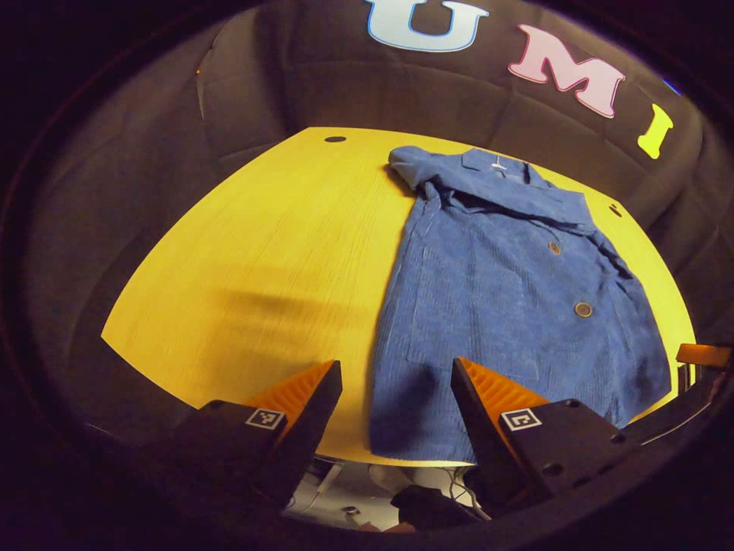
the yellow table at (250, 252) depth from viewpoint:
247 millimeters
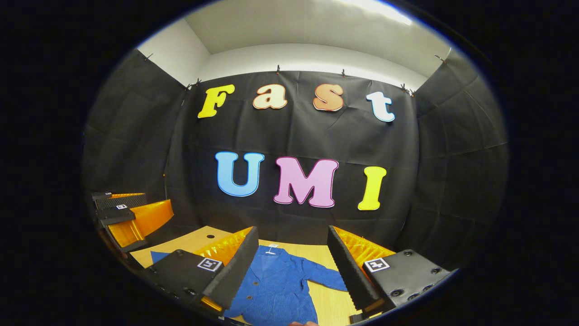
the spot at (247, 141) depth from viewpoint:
860 millimeters
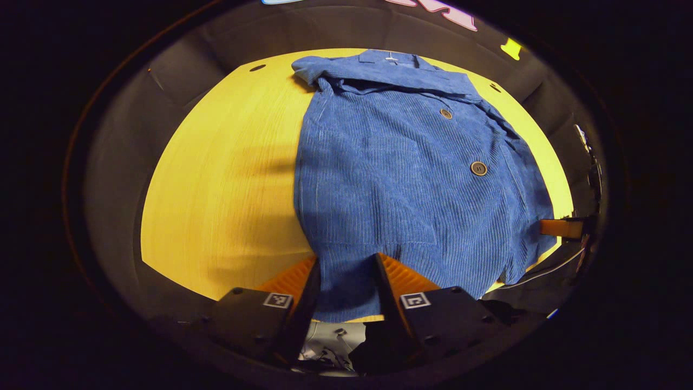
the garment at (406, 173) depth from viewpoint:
168 millimeters
